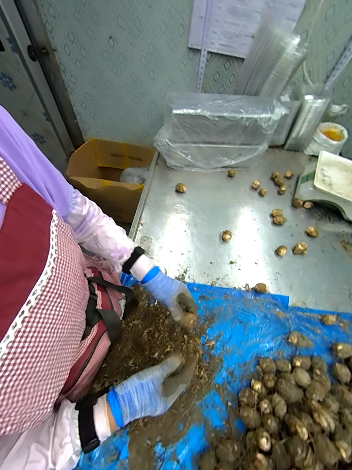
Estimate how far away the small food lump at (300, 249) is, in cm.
71.2
